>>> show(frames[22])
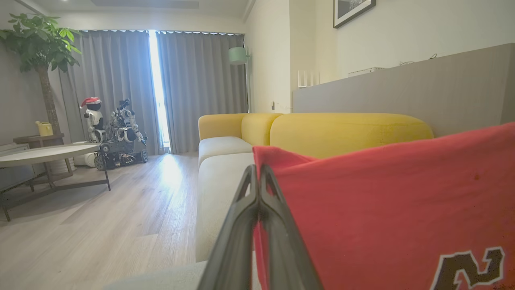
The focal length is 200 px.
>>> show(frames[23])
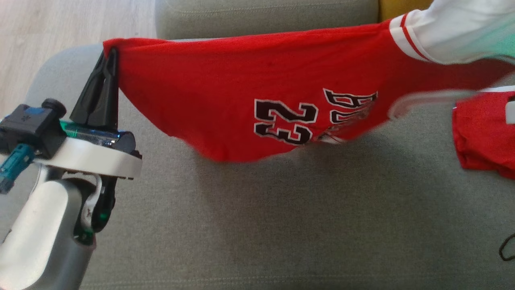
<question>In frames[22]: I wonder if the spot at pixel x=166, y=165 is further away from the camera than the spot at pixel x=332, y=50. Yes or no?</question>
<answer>Yes</answer>
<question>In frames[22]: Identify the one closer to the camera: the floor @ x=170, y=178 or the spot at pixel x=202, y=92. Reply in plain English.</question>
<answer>Going with the floor @ x=170, y=178.</answer>
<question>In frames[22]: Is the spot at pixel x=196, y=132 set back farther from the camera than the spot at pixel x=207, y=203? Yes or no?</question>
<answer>Yes</answer>
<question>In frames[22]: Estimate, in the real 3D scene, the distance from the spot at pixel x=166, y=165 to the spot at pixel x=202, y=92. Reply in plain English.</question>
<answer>Looks like 1.54 metres.</answer>
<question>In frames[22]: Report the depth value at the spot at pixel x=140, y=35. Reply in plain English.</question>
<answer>The depth is 3.19 metres.</answer>
